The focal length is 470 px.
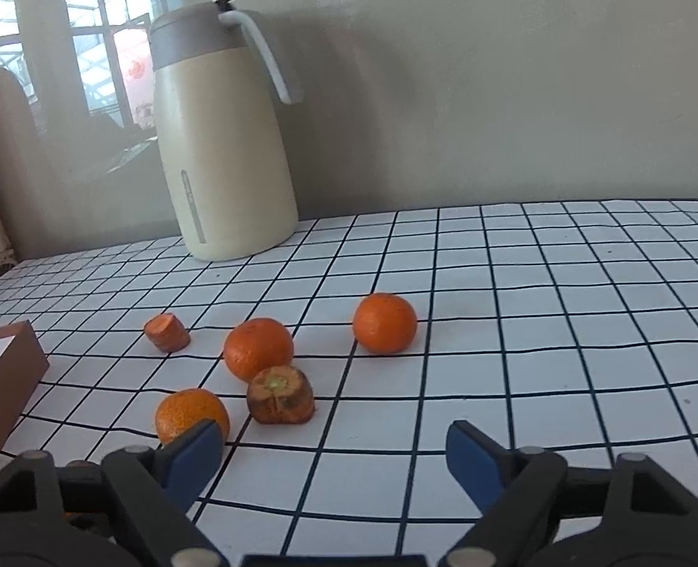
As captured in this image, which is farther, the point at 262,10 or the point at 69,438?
the point at 262,10

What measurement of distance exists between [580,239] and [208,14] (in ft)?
1.346

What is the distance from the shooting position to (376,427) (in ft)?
0.752

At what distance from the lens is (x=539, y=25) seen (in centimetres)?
43.2

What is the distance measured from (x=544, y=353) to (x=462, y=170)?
1.046 feet

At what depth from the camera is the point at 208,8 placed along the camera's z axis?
1.273ft

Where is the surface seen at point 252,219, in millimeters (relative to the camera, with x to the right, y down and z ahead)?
(-97, -66, 467)

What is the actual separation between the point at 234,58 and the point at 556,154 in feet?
1.200

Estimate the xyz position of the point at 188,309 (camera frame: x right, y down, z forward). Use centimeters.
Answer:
(-14.1, 2.2, 39.4)

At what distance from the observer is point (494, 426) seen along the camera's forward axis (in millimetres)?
215

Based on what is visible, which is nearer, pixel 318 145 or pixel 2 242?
pixel 318 145

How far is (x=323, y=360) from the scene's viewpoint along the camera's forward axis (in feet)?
0.957

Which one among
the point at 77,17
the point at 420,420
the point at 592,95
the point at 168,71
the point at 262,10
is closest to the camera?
the point at 420,420

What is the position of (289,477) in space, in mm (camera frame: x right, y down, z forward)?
(-28, 92, 207)

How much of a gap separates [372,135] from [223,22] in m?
0.217

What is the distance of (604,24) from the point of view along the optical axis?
1.350 feet

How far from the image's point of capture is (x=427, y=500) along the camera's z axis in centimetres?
18.3

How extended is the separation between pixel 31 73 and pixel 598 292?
820 millimetres

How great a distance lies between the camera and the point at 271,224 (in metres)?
0.481

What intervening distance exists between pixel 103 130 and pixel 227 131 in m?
0.304

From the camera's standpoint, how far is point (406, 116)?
51.2 centimetres

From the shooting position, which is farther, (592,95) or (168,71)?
(592,95)

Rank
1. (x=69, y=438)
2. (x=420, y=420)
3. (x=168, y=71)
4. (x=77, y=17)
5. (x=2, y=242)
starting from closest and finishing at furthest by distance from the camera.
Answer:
(x=420, y=420) < (x=69, y=438) < (x=168, y=71) < (x=77, y=17) < (x=2, y=242)
